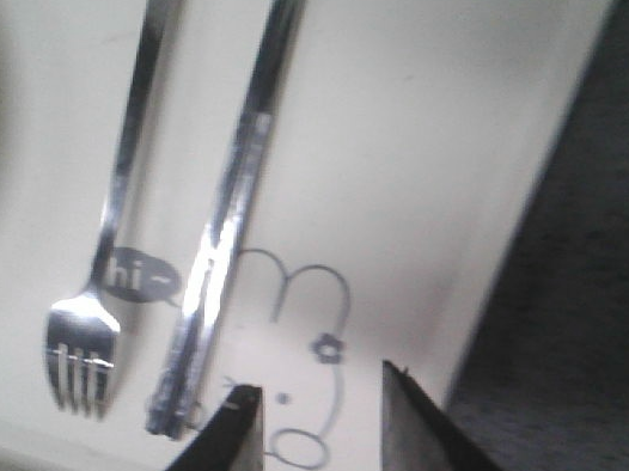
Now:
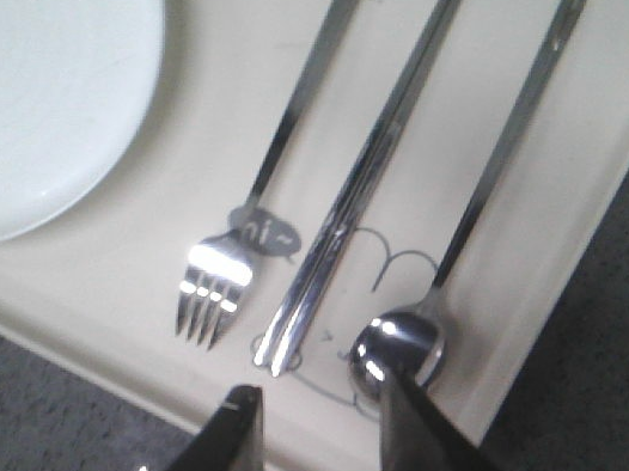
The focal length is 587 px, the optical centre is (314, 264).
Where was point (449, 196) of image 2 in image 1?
[344, 193]
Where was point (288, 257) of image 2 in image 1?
[169, 300]
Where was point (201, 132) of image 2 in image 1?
[32, 166]
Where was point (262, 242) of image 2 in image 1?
[136, 287]
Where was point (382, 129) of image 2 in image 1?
[249, 124]
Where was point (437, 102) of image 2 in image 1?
[308, 78]
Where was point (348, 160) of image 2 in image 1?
[215, 170]
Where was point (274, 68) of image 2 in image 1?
[101, 71]
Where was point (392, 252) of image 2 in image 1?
[289, 271]
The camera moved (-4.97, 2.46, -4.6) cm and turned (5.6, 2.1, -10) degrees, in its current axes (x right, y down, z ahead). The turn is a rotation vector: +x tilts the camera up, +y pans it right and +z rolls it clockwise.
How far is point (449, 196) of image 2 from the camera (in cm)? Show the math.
Same point in image 1: (344, 193)
Lens distortion: small
Corrected for the turn = (344, 193) rotated by (-5.6, -2.1, 10) degrees = (329, 255)
Parallax in x = 329 − 449 = -120 px
Pixels from centre = 329 − 314 = 15 px
Depth = (focal length × move right − pixels from centre × move ahead) / parallax = (587 × (-4.97) − 15 × (-4.6)) / (-120) = (-2917.39 − (-69)) / (-120) = -2848.39 / (-120) = 23.7 cm
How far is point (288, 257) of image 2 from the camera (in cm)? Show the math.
Same point in image 1: (169, 300)
Lens distortion: small
Corrected for the turn = (169, 300) rotated by (-5.6, -2.1, 10) degrees = (135, 330)
Parallax in x = 135 − 288 = -153 px
Pixels from centre = 135 − 314 = -179 px
Depth = (focal length × move right − pixels from centre × move ahead) / parallax = (587 × (-4.97) − (-179) × (-4.6)) / (-153) = (-2917.39 − 823.4) / (-153) = -3740.79 / (-153) = 24.4 cm
